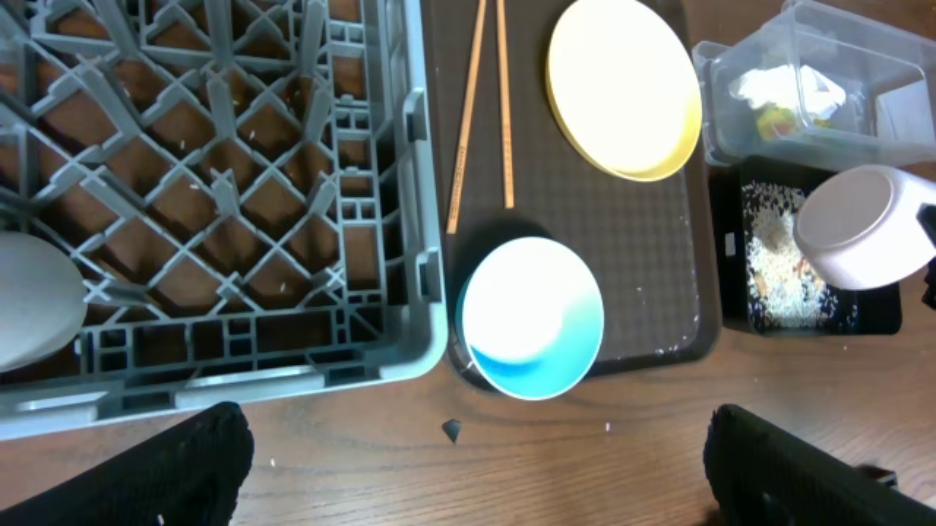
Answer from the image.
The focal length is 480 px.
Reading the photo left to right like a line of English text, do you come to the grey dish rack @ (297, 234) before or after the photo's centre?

Before

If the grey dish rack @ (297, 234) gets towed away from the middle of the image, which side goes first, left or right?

Left

